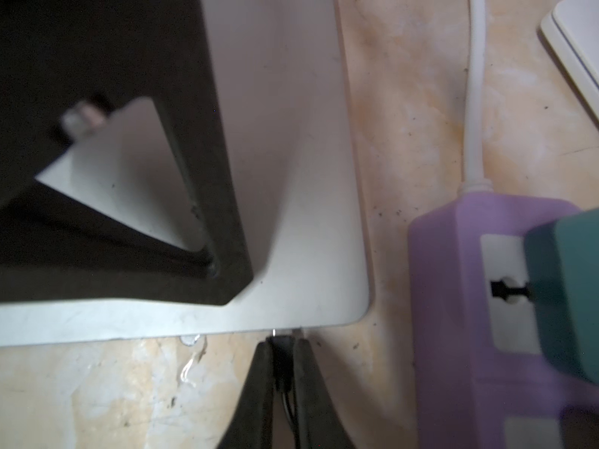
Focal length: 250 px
farther item, the surface at (103,179) vs the surface at (573,259): The surface at (103,179)
the surface at (63,344) observed depth: 0.090 m
farther from camera (the surface at (415,216) vs the surface at (22,323)): The surface at (415,216)
range the surface at (48,314) to the surface at (103,179): 0.050 m
